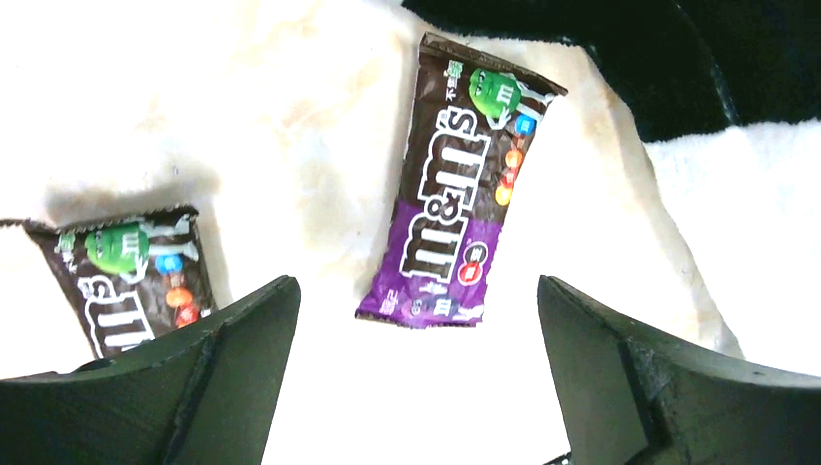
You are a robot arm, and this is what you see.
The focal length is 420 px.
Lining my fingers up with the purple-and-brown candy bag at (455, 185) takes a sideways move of 0.015 meters right.
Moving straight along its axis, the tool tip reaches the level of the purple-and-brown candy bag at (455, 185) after 0.043 meters.
